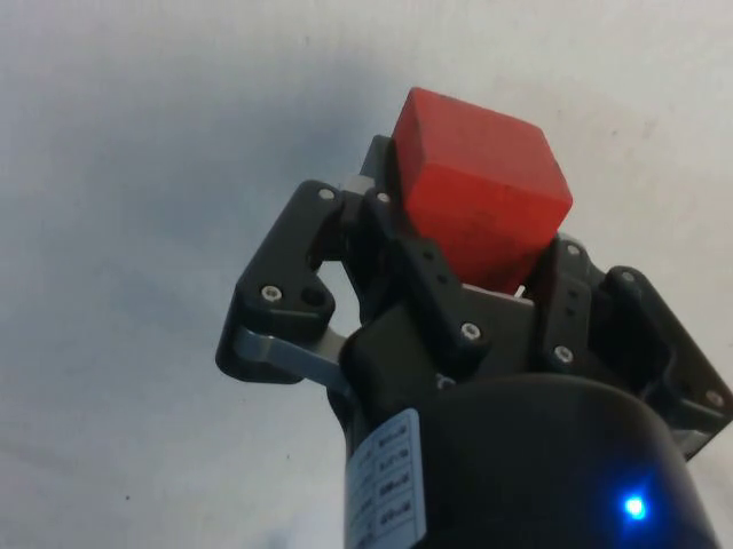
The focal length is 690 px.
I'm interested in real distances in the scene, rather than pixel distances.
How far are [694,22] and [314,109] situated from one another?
0.181 meters

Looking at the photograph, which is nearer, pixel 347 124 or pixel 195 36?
pixel 195 36

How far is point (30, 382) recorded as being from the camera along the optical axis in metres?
0.452

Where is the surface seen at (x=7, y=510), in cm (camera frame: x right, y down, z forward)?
(-27.9, 17.3, 54.3)

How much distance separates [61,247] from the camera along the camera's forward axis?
15.14 inches

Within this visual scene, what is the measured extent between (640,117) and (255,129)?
0.634 ft

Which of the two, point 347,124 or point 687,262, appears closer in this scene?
point 347,124

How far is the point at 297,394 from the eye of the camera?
18.69 inches

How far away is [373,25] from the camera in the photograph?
1.035 ft

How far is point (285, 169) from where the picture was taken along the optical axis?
14.19 inches

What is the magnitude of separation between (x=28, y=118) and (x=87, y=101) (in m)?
0.031

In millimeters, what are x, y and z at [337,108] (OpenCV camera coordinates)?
(-15, -87, 340)

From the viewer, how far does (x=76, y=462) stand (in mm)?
509

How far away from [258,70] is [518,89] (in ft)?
0.410

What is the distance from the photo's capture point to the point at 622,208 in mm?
390

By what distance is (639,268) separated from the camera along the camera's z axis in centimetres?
42.0

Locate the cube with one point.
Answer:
(479, 192)

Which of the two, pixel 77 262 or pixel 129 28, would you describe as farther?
pixel 77 262
